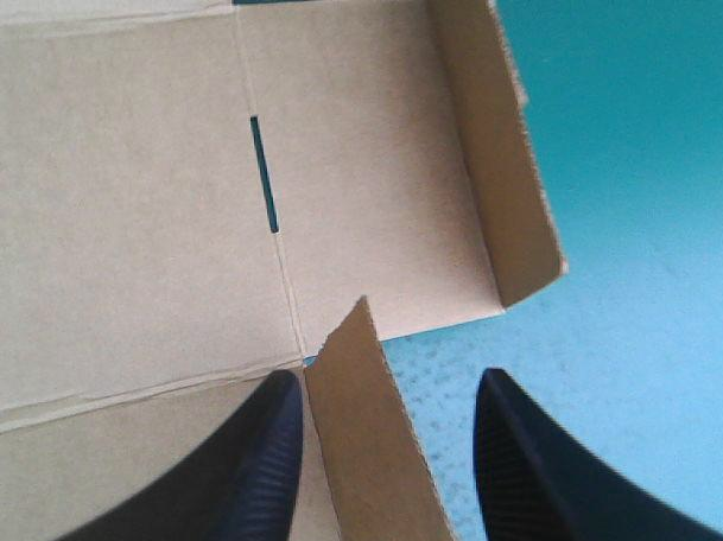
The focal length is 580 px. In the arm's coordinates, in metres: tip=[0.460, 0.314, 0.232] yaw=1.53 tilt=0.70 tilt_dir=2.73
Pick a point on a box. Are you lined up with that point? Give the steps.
Box: at (226, 172)
Going straight down, the gripper lands at: (281, 416)
Gap right in the picture ≈ -0.034 m
Gap up in the picture ≈ 0.110 m
Picture right, in the arm's axes = (cos(yaw), sin(yaw)) = (cos(1.53), sin(1.53)) = (0.041, 0.999)
Picture up, in the arm's axes = (-sin(yaw), cos(yaw)) = (-0.999, 0.041)
Move = gap right × picture right + gap up × picture up = -0.034 × (0.041, 0.999) + 0.110 × (-0.999, 0.041) = (-0.111, -0.029) m
Goal = tip + move = (0.460, 0.314) + (-0.111, -0.029) = (0.349, 0.285) m
Length of the move = √((-0.111)² + (-0.029)²) = 0.115 m
Lined up (within 0.02 m)? 0.115 ≥ 0.02, so no
